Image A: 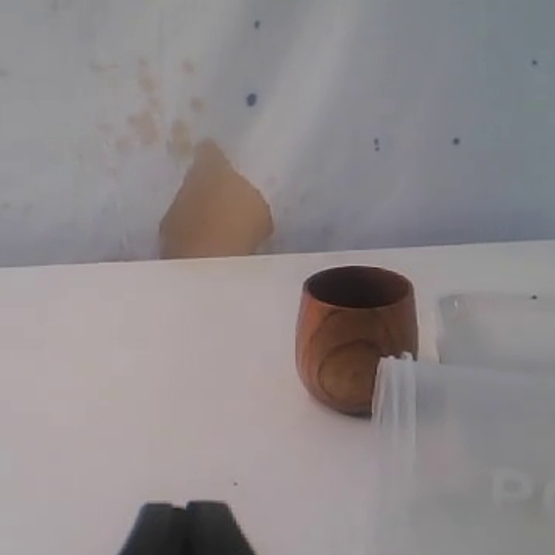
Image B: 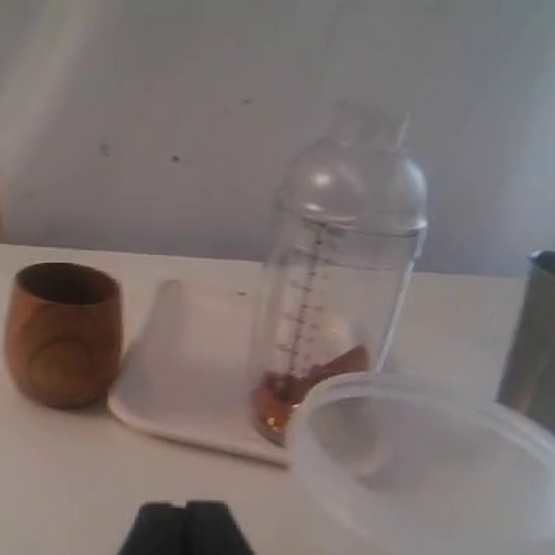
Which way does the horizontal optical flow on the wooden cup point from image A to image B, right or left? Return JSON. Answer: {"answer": "left"}
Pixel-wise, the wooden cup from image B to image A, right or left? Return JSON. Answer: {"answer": "right"}
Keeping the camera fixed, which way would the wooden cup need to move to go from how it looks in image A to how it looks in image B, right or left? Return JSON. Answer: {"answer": "left"}
